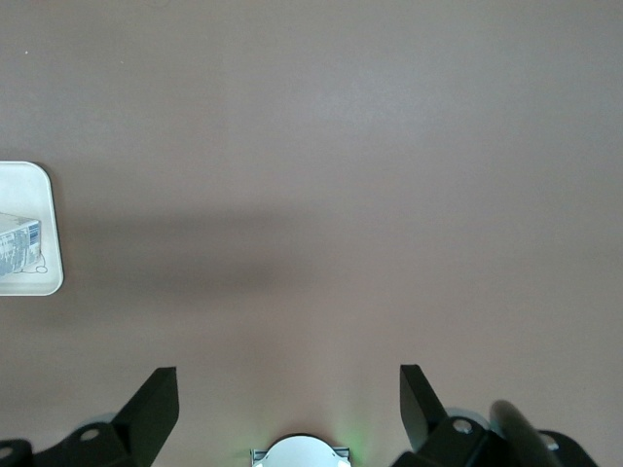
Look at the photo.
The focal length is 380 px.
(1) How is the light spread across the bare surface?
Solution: The light is soft and uneven, with a faint bright sheen toward the upper right and a blurry dark shadow near the left and middle.
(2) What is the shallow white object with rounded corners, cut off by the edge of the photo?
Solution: It is a white tray.
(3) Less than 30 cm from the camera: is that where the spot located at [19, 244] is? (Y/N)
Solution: N
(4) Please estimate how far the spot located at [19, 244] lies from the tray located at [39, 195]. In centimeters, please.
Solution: 8.4
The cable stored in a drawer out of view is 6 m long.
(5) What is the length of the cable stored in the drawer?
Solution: The cable in the drawer is 6 m long.
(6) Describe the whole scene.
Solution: A mostly bare grey-brown surface fills the view, with a white tray holding a pale printed package partly visible at the left edge. Along the bottom are the black fingers of a gripper, with a rounded white part between them.
